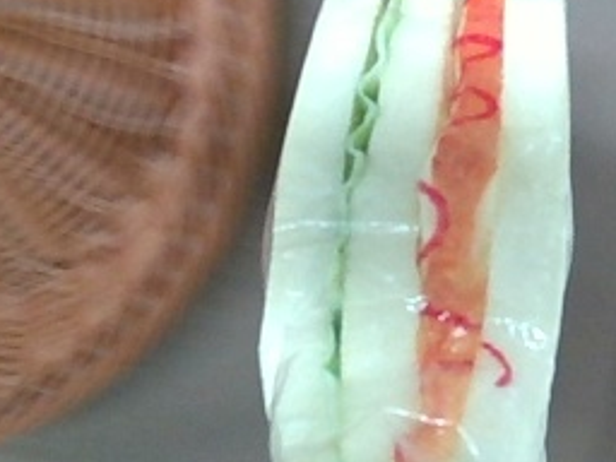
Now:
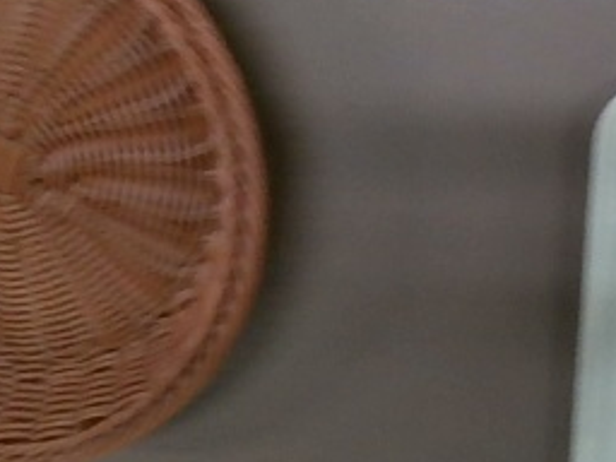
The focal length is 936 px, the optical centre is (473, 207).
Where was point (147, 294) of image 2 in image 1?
[40, 229]
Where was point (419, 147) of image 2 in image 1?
hidden
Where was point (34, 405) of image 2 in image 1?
out of view
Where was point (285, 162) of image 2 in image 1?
[288, 75]
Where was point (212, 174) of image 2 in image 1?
[180, 70]
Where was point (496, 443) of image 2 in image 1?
out of view
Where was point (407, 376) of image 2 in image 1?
hidden
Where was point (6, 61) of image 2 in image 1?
out of view
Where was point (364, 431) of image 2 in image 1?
out of view
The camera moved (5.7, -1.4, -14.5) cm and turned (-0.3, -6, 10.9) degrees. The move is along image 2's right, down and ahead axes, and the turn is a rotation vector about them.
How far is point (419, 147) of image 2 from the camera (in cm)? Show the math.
Same point in image 1: hidden, so can't triangulate
Estimated depth ≈ 45.5 cm
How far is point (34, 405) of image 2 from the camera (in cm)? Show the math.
Same point in image 1: out of view, so can't triangulate
Estimated depth ≈ 47.4 cm
